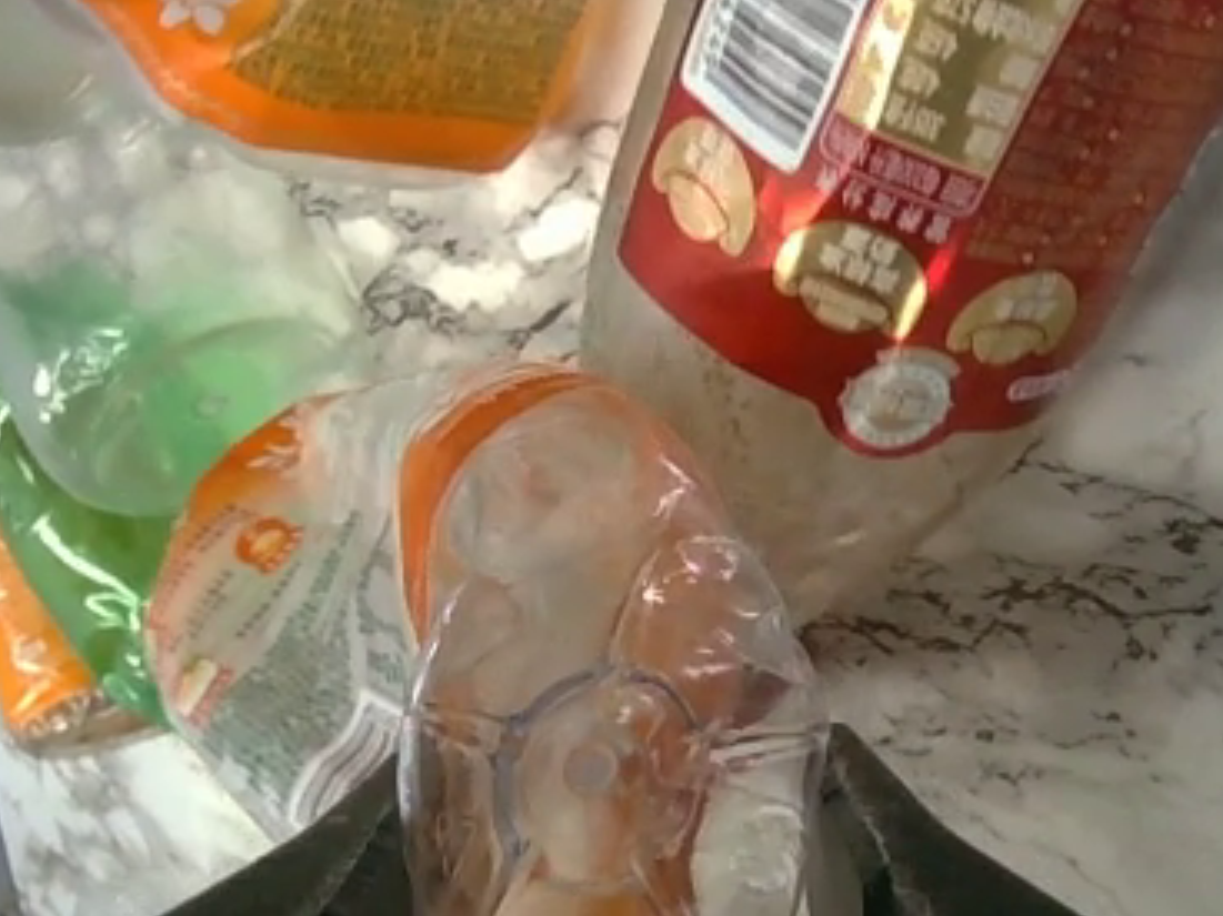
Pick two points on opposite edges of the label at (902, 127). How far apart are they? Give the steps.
Real size: about 4.8 cm
Endpoints: (688, 45), (1151, 223)
Apparent size = sqrt((1151 - 688)^2 + (223 - 45)^2) = 496 px
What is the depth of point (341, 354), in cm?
28.9
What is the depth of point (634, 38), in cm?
20.7
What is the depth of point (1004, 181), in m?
0.12
